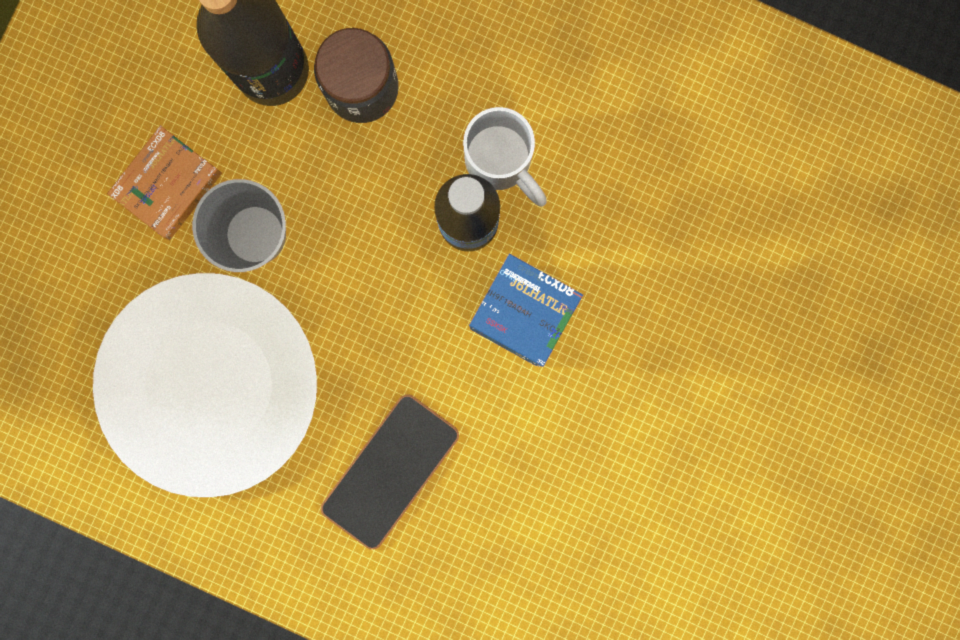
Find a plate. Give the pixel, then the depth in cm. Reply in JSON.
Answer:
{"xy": [204, 385], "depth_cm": 140.6}

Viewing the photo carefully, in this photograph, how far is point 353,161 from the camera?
1.416 metres

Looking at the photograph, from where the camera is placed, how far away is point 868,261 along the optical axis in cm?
141.3

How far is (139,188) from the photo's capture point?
1.387m

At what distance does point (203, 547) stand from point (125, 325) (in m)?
0.234

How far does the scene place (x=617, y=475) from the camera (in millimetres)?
1407

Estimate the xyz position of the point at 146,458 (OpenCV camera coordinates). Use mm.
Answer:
(-329, 137, 1392)

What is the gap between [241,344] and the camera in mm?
1407

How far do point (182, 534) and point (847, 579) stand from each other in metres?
0.664

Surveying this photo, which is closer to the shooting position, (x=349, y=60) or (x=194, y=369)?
(x=349, y=60)

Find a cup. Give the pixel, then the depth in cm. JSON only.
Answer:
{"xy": [239, 225], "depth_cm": 141.0}

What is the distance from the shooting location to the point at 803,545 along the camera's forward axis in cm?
140.5

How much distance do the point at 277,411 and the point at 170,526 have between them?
0.517ft

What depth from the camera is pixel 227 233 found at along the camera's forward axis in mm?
1409

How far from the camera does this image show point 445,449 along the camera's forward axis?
1400 millimetres

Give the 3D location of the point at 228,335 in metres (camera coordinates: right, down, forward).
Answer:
(-0.251, 0.015, 1.407)

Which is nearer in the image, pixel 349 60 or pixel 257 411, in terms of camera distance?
pixel 349 60

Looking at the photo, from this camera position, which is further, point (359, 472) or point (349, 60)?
point (359, 472)

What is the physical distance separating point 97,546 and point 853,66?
52.52 inches
